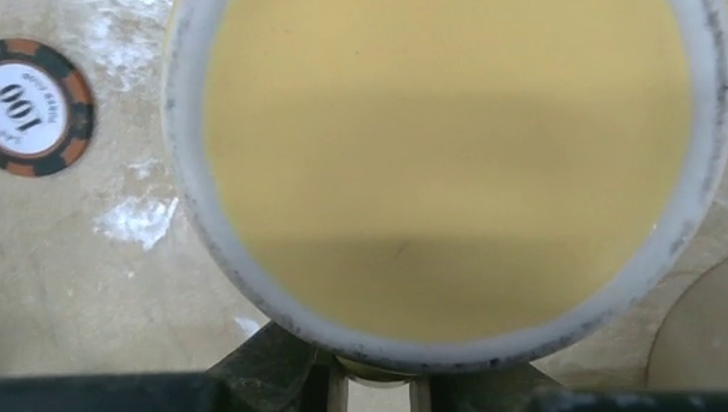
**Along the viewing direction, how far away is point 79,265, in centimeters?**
Its depth is about 19 centimeters.

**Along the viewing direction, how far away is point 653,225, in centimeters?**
Its depth is about 7 centimeters.

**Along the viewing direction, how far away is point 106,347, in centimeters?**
Its depth is about 20 centimeters.

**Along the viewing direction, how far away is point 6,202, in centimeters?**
Its depth is about 19 centimeters.

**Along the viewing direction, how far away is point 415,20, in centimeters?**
Its depth is about 7 centimeters.

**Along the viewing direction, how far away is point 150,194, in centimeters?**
Its depth is about 19 centimeters.

